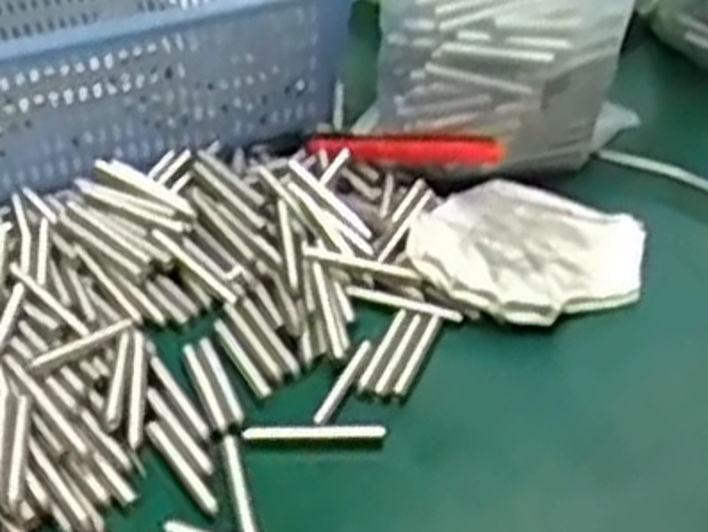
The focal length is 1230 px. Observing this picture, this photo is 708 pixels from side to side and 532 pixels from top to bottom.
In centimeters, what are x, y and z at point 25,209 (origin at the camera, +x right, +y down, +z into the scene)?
(-16.7, -2.8, 62.7)

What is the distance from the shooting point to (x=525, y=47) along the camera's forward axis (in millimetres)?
631

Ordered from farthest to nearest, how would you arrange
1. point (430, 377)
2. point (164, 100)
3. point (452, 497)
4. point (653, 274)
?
point (164, 100)
point (653, 274)
point (430, 377)
point (452, 497)

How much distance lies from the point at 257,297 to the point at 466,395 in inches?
4.54

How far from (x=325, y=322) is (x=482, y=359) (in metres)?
0.07

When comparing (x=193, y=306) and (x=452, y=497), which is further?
(x=193, y=306)

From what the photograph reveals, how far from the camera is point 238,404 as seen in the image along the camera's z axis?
53.1 cm

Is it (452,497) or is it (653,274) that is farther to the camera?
(653,274)

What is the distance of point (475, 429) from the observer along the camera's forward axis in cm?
52.9

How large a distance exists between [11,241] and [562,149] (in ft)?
0.97

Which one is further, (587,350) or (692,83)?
(692,83)

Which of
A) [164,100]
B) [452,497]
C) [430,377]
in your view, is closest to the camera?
[452,497]

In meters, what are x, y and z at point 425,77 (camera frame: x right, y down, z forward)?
(0.038, -0.100, 0.661)

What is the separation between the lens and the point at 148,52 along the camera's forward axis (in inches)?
29.09

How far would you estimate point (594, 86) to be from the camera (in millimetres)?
675

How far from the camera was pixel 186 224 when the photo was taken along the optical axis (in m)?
0.62

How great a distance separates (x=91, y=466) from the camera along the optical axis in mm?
495

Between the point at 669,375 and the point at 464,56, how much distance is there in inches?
8.00

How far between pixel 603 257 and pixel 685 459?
0.455ft

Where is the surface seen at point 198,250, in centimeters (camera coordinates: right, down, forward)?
(-7.7, -0.7, 61.3)

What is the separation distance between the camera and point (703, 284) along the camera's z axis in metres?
0.61

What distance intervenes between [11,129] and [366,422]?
317mm

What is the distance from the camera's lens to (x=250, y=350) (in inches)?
22.09
